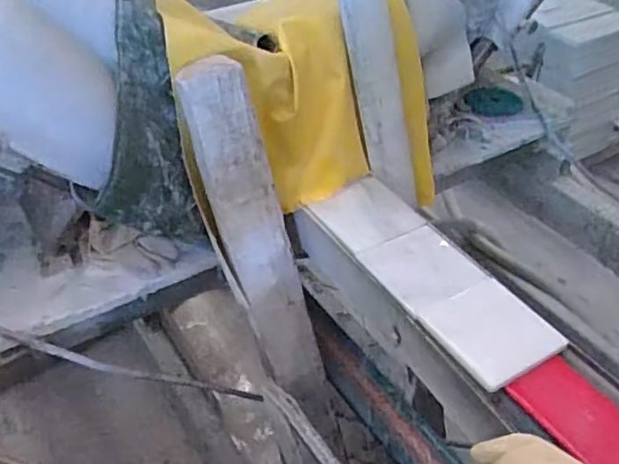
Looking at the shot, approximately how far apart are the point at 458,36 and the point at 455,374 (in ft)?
1.40

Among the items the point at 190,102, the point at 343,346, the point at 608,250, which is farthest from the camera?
the point at 608,250

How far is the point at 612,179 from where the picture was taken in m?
2.14

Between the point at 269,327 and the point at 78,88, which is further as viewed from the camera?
the point at 269,327

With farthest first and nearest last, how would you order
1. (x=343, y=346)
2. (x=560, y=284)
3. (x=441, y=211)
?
(x=560, y=284) > (x=441, y=211) > (x=343, y=346)

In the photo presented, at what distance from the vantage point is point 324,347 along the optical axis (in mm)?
894

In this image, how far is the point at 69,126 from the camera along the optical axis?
1.870ft

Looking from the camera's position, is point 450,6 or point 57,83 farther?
point 450,6

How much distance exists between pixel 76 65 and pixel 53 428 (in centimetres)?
104.2

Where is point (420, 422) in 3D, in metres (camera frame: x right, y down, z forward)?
(0.151, 0.259, 0.850)

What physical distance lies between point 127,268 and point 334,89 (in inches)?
12.48

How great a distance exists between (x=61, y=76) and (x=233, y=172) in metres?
0.19

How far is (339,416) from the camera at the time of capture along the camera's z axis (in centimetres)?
87.2

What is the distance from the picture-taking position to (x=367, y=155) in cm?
77.1

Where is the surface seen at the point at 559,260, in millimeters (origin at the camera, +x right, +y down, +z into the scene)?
(707, 81, 1765)

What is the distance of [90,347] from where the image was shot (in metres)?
1.27

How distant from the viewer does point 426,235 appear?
689 millimetres

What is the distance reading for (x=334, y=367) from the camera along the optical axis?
0.89 metres

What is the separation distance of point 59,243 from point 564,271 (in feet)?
4.75

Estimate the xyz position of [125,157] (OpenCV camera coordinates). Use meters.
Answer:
(-0.174, -0.070, 0.590)

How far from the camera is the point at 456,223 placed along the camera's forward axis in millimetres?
1570

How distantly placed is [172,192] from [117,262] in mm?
133

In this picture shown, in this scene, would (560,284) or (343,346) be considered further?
(560,284)
